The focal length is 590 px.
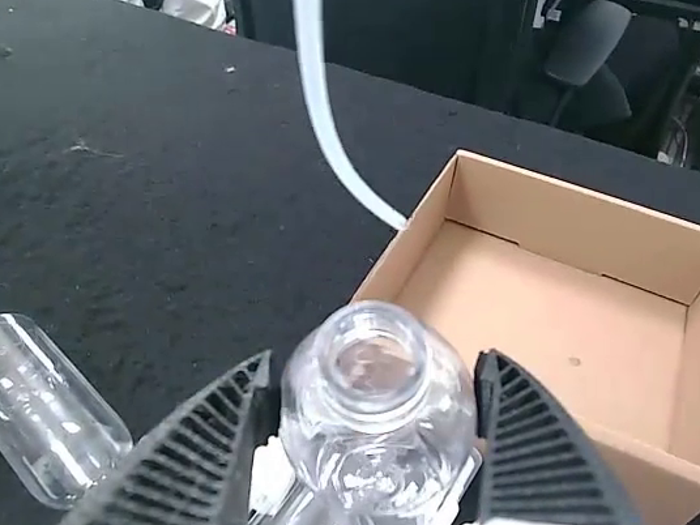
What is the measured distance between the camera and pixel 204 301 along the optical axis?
336mm

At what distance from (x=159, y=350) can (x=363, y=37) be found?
2.068ft

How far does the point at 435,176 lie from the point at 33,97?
337 mm

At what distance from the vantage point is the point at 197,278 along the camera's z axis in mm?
348

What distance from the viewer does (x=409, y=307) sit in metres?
0.341

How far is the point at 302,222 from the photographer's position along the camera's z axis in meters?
0.387

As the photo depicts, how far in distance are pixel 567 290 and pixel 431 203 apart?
0.320 feet

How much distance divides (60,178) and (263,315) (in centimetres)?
19.6

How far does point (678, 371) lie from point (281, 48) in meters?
0.421

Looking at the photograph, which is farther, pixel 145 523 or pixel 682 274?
pixel 682 274

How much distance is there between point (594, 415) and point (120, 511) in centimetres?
26.4

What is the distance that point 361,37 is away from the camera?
0.818 metres

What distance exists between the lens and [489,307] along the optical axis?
0.343 m

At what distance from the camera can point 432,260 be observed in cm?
36.9

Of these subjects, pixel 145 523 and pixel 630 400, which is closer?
pixel 145 523

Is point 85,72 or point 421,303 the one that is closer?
point 421,303

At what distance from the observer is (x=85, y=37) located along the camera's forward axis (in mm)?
561

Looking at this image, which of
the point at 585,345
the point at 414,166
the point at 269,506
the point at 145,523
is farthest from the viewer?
the point at 414,166

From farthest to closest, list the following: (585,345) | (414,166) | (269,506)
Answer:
(414,166), (585,345), (269,506)

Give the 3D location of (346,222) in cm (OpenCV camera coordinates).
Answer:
(-0.2, -2.6, 38.8)

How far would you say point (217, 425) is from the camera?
106 millimetres

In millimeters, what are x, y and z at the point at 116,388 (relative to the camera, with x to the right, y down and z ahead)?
(-117, 63, 296)

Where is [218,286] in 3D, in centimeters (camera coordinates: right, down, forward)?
(-7.6, 1.4, 34.3)
